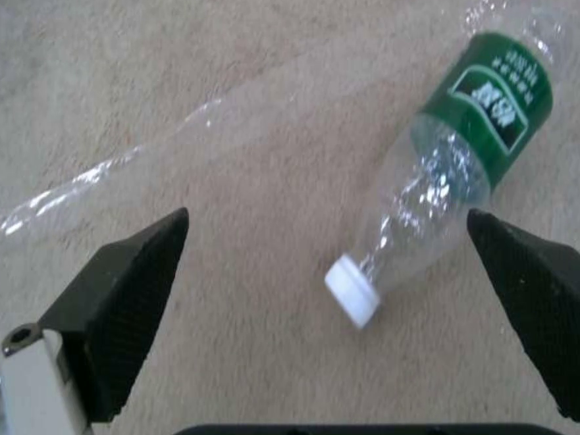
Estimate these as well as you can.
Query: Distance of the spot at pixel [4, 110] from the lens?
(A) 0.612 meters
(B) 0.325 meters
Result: (B) 0.325 meters
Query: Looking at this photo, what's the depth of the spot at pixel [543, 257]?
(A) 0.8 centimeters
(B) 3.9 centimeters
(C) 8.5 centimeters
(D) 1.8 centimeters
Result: (C) 8.5 centimeters
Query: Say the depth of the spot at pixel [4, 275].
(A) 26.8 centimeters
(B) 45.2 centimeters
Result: (A) 26.8 centimeters
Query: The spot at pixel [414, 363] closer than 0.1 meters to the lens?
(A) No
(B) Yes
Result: (A) No
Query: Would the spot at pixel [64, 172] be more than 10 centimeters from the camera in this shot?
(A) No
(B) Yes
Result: (B) Yes
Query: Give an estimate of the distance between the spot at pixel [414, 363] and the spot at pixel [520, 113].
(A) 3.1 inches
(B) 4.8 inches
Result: (B) 4.8 inches
